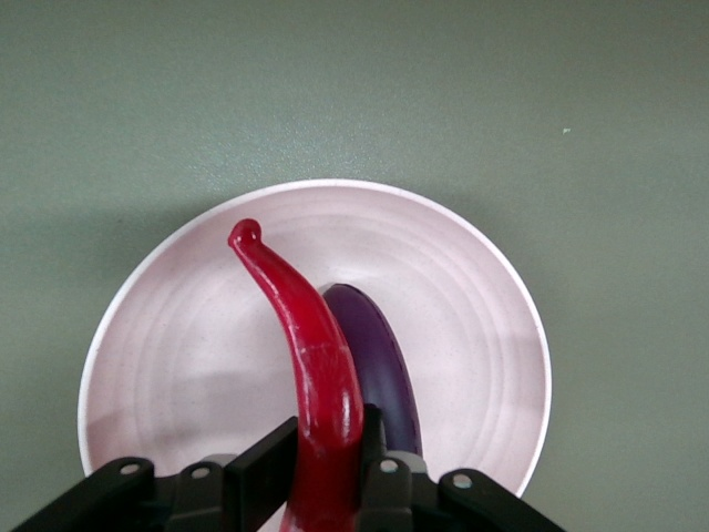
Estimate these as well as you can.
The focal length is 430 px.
Taking 40 centimetres as the threshold, is the plate at (189, 344) beyond it from the camera?
=> nope
Point to the chili, then give the depth in cm.
=> (310, 333), 13.9 centimetres
